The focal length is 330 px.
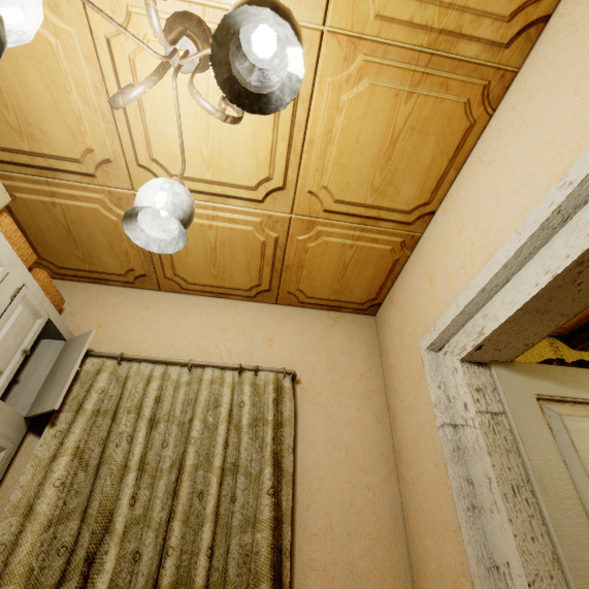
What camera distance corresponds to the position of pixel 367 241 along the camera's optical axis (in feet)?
6.42

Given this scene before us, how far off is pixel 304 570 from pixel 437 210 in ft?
6.22

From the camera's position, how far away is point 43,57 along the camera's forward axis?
4.25 feet

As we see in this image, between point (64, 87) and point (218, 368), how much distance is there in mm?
1508

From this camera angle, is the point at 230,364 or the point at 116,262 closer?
the point at 230,364

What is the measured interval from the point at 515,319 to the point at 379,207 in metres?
0.89

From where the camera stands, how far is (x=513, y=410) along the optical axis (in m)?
1.25

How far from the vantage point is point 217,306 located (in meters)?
2.39

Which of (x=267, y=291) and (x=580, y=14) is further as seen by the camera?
(x=267, y=291)

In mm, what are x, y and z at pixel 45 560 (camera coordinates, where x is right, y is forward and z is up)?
(-1036, 1412, -1111)

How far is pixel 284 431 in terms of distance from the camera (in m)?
1.79

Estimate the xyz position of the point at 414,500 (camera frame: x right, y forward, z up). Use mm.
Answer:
(604, 1645, -1038)

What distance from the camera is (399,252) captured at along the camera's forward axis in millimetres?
2010

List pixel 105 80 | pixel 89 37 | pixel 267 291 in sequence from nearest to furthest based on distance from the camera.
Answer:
pixel 89 37 → pixel 105 80 → pixel 267 291

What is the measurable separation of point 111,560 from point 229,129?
187cm

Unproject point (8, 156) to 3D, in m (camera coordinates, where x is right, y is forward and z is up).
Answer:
(-1.37, 1.63, 0.66)

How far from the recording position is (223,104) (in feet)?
3.74

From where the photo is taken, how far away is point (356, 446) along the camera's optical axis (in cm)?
192

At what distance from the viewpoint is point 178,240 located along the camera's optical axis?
3.83 ft

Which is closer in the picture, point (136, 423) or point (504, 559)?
point (504, 559)

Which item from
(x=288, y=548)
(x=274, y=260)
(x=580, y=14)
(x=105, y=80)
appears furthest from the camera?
(x=274, y=260)

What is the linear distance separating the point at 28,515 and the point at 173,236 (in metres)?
1.38

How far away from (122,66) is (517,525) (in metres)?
2.15
